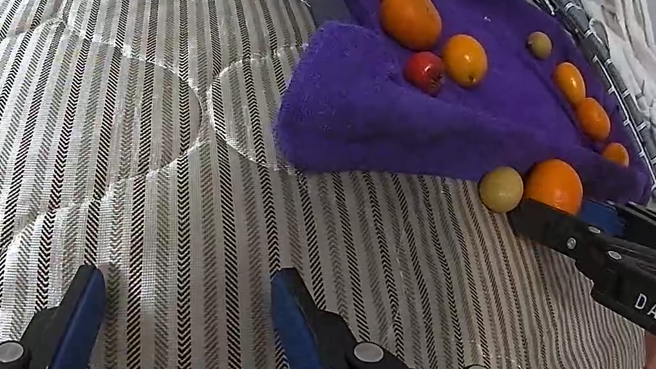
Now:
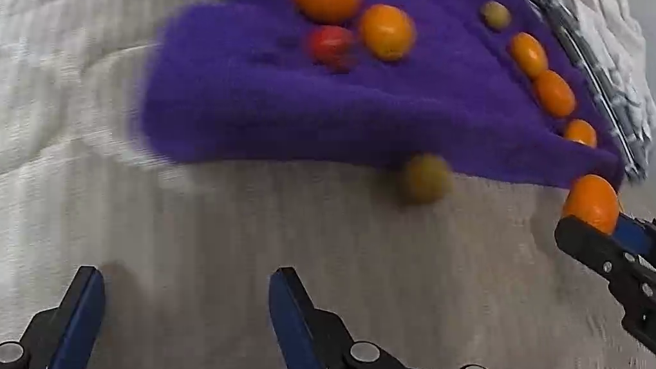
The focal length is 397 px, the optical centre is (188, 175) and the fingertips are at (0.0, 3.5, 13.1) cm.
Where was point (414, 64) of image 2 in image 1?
[484, 90]
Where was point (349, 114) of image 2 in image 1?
[457, 132]
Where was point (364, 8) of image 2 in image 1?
[445, 35]
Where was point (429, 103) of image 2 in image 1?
[513, 124]
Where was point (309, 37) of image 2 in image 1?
[405, 60]
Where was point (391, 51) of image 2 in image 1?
[469, 77]
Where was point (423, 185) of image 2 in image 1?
[501, 199]
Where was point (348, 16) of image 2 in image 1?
[433, 43]
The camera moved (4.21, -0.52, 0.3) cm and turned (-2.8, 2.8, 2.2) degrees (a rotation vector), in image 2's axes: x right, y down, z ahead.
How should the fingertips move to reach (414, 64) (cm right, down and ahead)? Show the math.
Same point in image 1: (484, 90)
Lens distortion: too large to triangulate
Depth by eye ≈ 19.9 cm
Right of the camera ≈ 13.3 cm
Down from the camera ≈ -6.5 cm
Offset = (right, down, depth) − fingertips = (13.3, -6.5, 19.9) − (0.0, 3.5, 13.1) = (13.3, -10.0, 6.8) cm
Is that point where the fingertips would close? no
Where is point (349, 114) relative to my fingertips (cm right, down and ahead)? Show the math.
Same point in image 1: (457, 132)
Lens distortion: too large to triangulate
Depth by eye ≈ 13.7 cm
Right of the camera ≈ 6.0 cm
Down from the camera ≈ -2.2 cm
Offset = (right, down, depth) − fingertips = (6.0, -2.2, 13.7) − (0.0, 3.5, 13.1) = (6.0, -5.7, 0.6) cm
Is that point where the fingertips would close? no
